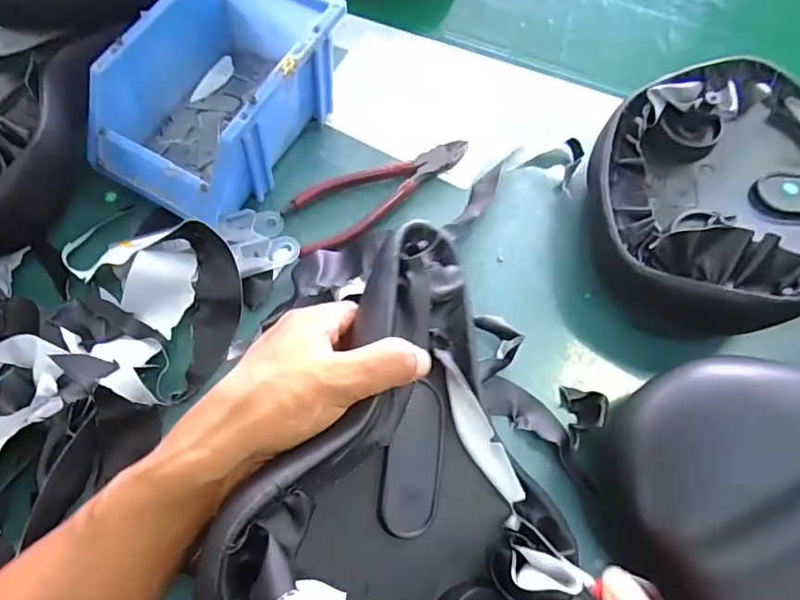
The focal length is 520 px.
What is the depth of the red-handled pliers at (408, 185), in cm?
39.0
